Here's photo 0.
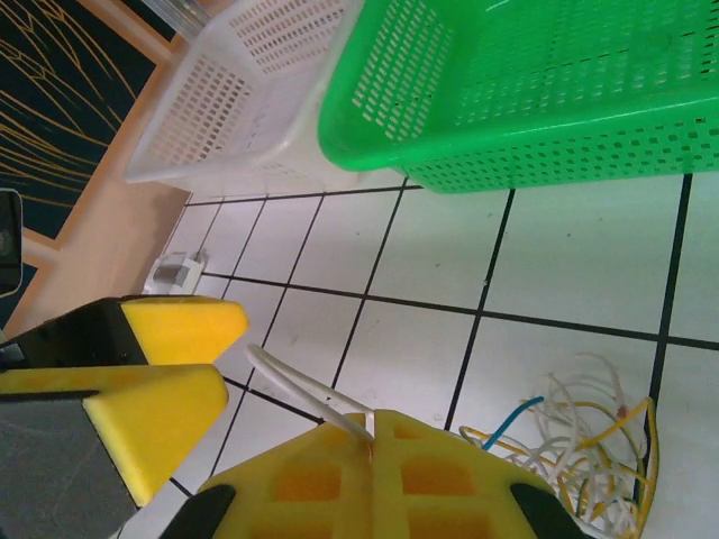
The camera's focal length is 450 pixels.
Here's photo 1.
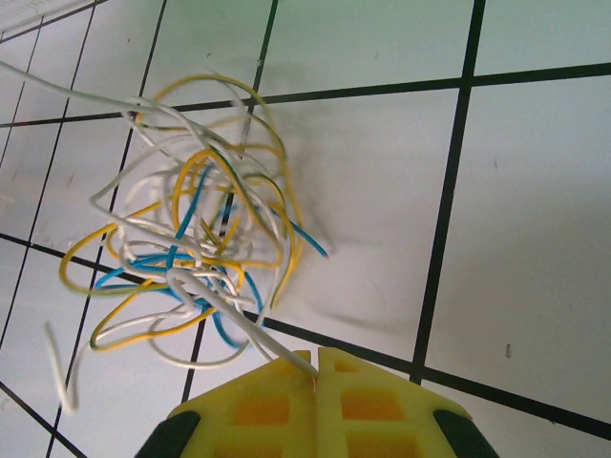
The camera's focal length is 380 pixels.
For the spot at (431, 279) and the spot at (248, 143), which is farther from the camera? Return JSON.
{"result": "spot at (248, 143)"}
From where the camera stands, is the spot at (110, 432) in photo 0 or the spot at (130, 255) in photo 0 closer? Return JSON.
{"result": "spot at (110, 432) in photo 0"}
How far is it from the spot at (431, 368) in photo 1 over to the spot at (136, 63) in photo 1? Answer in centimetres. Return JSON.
{"result_cm": 25.6}
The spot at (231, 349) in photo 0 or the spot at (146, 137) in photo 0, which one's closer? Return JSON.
{"result": "spot at (231, 349) in photo 0"}
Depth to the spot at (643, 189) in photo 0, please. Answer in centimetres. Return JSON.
{"result_cm": 25.2}
